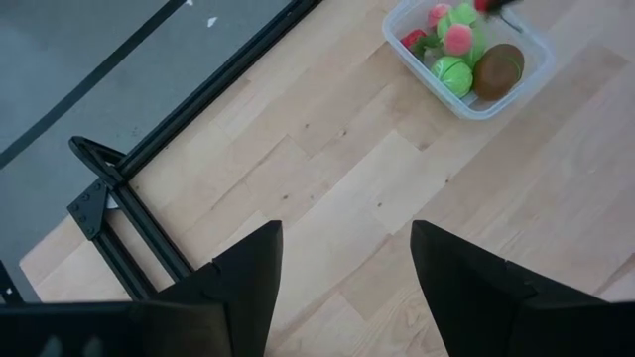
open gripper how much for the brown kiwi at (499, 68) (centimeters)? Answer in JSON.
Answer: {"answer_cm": 6.5}
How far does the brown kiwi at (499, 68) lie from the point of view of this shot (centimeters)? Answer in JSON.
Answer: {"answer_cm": 35.2}
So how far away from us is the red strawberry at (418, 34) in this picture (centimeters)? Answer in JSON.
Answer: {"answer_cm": 39.8}
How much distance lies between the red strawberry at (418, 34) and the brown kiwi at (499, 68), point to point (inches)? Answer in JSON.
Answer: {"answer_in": 4.2}
